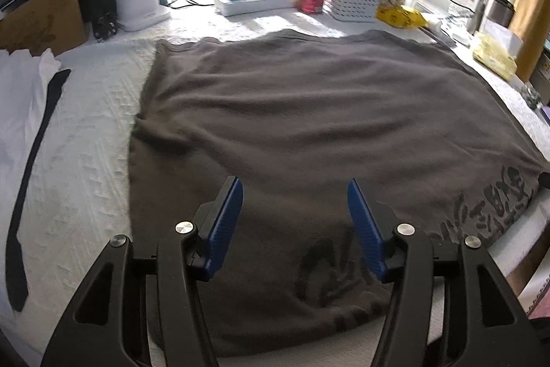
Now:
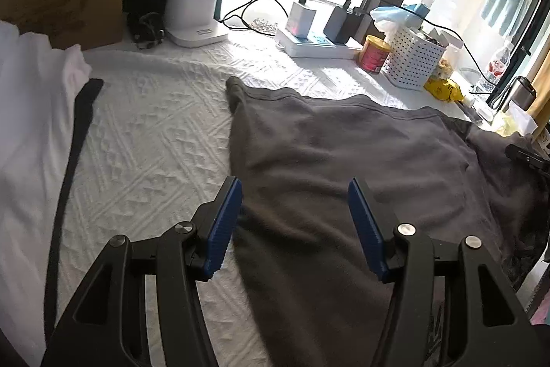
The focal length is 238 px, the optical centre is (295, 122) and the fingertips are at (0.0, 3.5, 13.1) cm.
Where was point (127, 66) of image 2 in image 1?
[87, 55]
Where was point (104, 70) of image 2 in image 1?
[71, 62]
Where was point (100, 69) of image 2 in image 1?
[68, 63]
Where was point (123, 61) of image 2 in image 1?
[84, 52]
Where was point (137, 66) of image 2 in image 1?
[94, 53]
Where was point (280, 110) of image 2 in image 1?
[195, 54]
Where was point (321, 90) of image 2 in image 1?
[246, 34]
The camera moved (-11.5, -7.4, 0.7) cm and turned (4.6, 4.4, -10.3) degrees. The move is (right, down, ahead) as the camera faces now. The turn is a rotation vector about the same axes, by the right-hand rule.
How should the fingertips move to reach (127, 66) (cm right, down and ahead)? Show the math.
Match in image 1: (87, 55)
Lens distortion: too large to triangulate
Depth by eye ≈ 22.9 cm
Right of the camera ≈ -20.4 cm
Down from the camera ≈ -6.8 cm
From the fingertips = (right, down, depth) − fingertips = (-20.4, -6.8, 22.9) − (0.0, 3.5, 13.1) = (-20.4, -10.3, 9.8) cm
Between the fingers? no
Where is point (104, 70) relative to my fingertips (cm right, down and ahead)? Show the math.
Match in image 1: (71, 62)
Lens distortion: too large to triangulate
Depth by eye ≈ 21.0 cm
Right of the camera ≈ -22.8 cm
Down from the camera ≈ -6.3 cm
From the fingertips = (right, down, depth) − fingertips = (-22.8, -6.3, 21.0) − (0.0, 3.5, 13.1) = (-22.8, -9.8, 7.9) cm
Between the fingers? no
